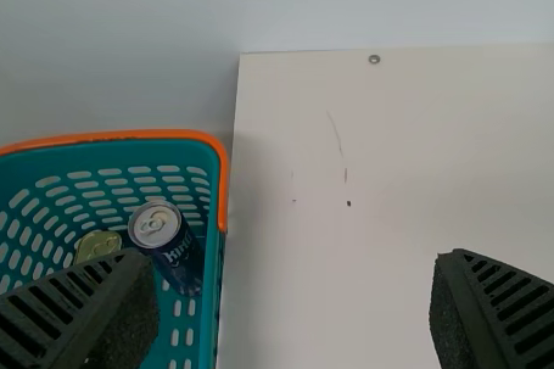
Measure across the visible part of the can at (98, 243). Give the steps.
Actual size ≈ 5.9 cm
Endpoints: (77, 250), (121, 236)
Size in the image = √((121 - 77)² + (250 - 236)²) = 46 px
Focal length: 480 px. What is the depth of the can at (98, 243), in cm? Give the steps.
Depth = focal length · actual size / size in the image = 480 · 5.9 / 46 = 61.6 cm
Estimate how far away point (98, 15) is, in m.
0.551
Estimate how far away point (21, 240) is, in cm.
52.3
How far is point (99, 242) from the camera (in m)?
0.597
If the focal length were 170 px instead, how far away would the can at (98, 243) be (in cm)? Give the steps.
Depth = focal length · actual size / size in the image = 170 · 5.9 / 46 = 21.8 cm
